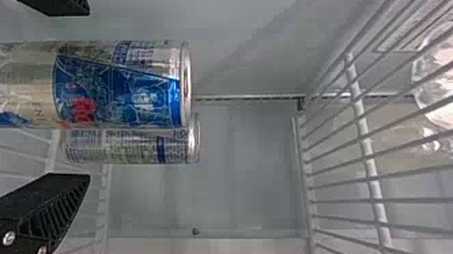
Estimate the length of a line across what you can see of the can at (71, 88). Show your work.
Real size ≈ 4.8 cm
Opposite edges: (71, 42), (71, 127)
Size in pixels = 127 - 42 = 85 px
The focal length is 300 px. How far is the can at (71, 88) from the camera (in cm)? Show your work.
Distance from the camera = focal length × real size / size in pixels = 300 × 4.8 / 85 = 16.9 cm
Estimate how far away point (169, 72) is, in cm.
15.9
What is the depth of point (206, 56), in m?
0.316
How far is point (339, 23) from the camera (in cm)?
26.0
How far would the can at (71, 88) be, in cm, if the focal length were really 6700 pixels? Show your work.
Distance from the camera = focal length × real size / size in pixels = 6700 × 4.8 / 85 = 378.4 cm
